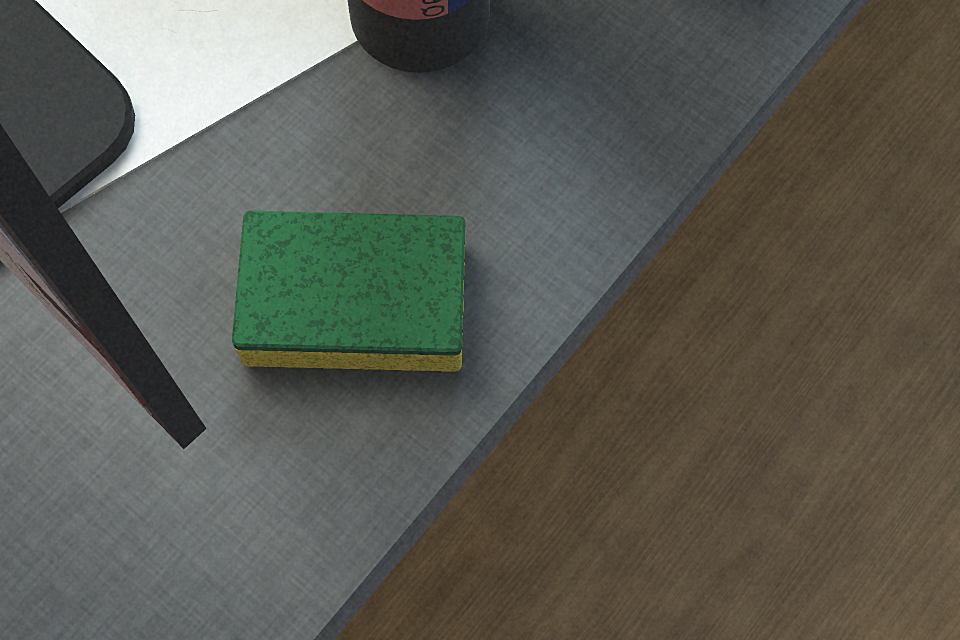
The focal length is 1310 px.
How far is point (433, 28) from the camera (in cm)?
52.2
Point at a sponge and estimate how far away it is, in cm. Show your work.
Location: (350, 291)
Edge pixels: (236, 288), (463, 293)
Apparent span = √((463 − 236)² + (293 − 288)²) = 227 px
True span ≈ 8.5 cm
Depth = focal length × true span / apparent span = 1310 × 8.5 / 227 = 49.1 cm
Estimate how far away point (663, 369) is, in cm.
117.2
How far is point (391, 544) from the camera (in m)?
0.48
